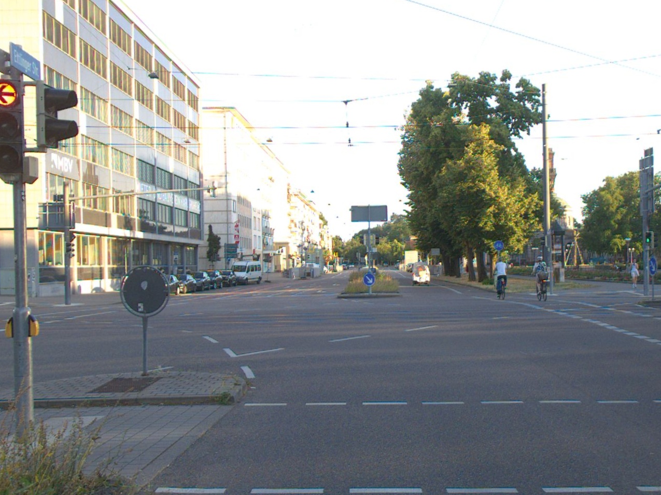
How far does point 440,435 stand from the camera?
7.85 m

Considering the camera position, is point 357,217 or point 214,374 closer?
point 214,374

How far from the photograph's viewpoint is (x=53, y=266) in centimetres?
5767

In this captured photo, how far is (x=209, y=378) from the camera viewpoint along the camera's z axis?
442 inches

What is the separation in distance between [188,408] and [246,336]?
904cm

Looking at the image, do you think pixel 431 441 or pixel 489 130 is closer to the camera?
pixel 431 441

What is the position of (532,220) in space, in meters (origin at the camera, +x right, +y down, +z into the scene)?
(14.52, -1.88, 59.43)

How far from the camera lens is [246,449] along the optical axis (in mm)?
7328

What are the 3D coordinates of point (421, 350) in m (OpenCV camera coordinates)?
(1.69, 1.83, 15.46)

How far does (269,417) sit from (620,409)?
3879 mm

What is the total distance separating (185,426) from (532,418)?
3.62 metres

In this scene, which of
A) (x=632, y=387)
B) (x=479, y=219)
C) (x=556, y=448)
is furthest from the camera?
(x=479, y=219)

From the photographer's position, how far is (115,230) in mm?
68026

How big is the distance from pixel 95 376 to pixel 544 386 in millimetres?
6284

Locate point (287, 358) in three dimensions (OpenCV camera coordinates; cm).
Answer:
(-74, 182, 1455)

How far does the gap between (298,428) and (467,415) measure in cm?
188

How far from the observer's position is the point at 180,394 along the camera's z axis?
32.9 feet

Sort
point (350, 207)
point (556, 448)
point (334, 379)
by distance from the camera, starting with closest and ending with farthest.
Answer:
point (556, 448) < point (334, 379) < point (350, 207)

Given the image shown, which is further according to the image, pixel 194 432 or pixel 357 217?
pixel 357 217

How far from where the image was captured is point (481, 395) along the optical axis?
10252mm

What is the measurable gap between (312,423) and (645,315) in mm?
16212

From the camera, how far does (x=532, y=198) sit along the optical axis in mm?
59971

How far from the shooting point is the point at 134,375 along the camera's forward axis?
39.0 feet
